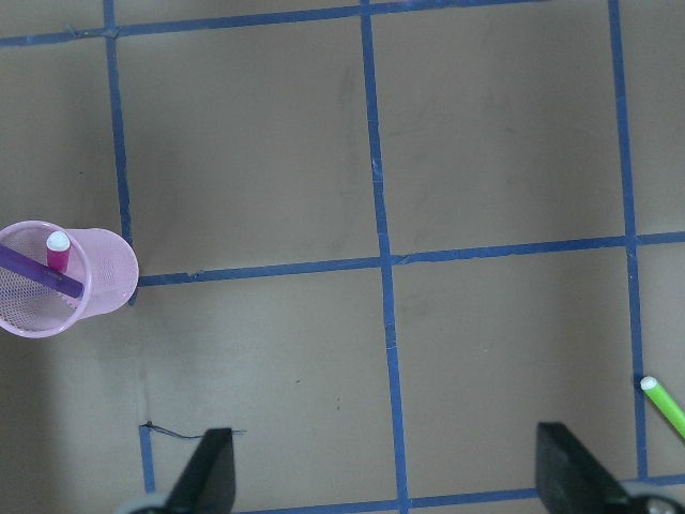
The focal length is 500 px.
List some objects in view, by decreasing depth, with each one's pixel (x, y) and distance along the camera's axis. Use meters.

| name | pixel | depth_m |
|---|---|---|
| green marker | [651, 387] | 0.472 |
| pink mesh cup | [106, 266] | 0.413 |
| pink marker | [58, 243] | 0.365 |

